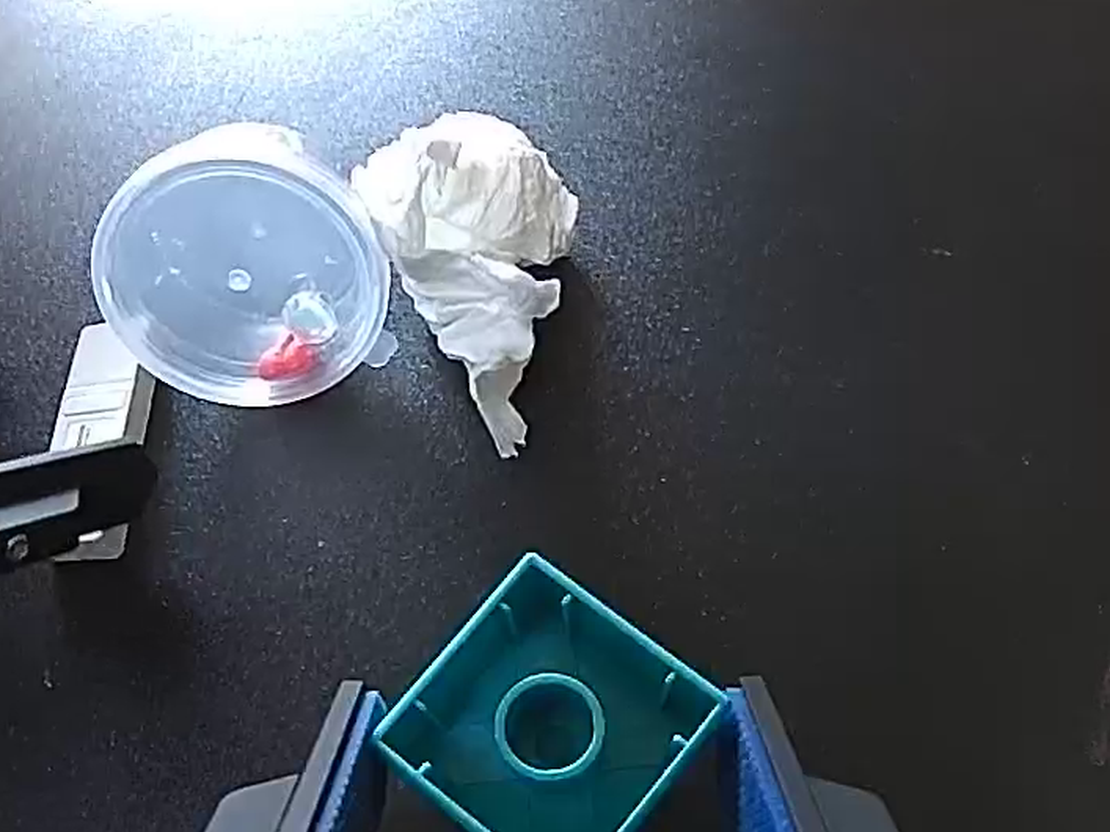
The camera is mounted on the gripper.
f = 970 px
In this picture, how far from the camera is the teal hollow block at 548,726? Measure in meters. 0.111 m
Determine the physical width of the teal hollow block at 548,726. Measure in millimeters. 31 mm
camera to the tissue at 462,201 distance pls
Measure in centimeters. 18.2 cm
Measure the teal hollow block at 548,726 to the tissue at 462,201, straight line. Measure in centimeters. 10.9 cm
